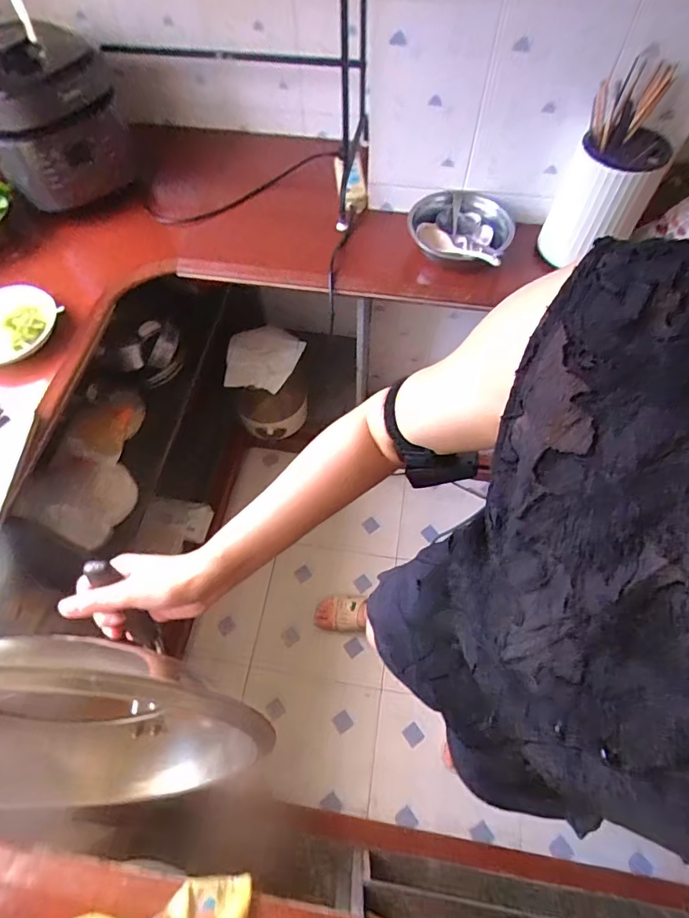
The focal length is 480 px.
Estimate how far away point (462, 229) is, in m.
0.921
